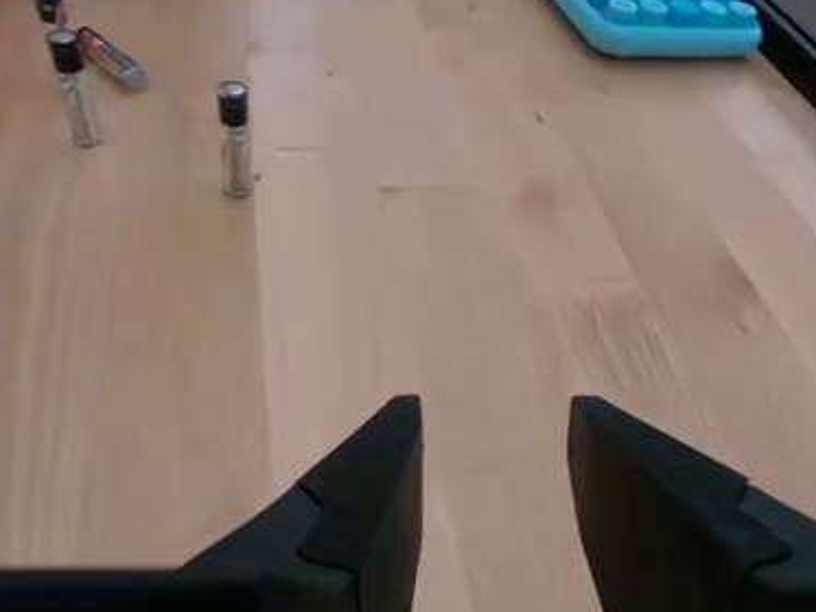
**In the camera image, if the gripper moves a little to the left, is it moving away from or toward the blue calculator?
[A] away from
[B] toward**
A

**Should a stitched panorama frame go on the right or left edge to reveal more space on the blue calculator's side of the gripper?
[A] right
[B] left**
A

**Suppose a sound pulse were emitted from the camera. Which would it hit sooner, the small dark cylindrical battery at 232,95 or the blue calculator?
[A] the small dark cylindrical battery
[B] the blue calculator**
A

